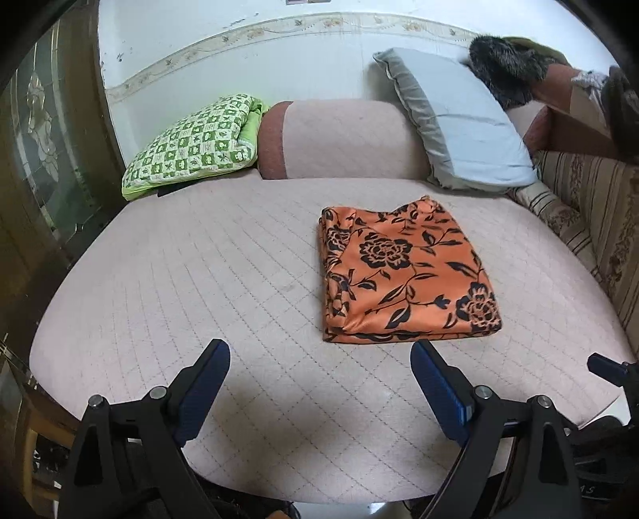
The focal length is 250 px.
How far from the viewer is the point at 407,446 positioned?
0.160 m

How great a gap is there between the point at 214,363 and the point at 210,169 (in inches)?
28.37

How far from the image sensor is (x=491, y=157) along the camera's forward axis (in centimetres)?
50.1

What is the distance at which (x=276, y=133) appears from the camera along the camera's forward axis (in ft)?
2.127

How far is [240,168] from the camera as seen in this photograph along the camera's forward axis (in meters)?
0.666

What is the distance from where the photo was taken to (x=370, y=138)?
0.630m

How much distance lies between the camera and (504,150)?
1.626 feet

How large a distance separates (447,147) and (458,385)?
62.2 cm

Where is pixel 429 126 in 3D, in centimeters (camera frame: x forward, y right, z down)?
(52.3, 29.1, -39.6)

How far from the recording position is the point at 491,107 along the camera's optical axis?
0.506 metres

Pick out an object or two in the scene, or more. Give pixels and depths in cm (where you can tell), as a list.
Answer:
- glass door [36, 120]
- pink bolster [344, 140]: 63.9 cm
- pink quilted bed [180, 280]
- folded green checked blanket [192, 148]: 60.7 cm
- pale blue pillow [459, 120]: 49.1 cm

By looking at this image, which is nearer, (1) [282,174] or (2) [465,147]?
(2) [465,147]

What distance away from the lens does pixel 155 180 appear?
0.621 meters

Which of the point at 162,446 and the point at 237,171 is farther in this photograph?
the point at 237,171

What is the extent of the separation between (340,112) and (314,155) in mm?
165

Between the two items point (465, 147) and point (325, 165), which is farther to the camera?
point (325, 165)

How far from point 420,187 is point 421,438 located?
593mm

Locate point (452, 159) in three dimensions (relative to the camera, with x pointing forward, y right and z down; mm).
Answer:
(504, 332, -288)
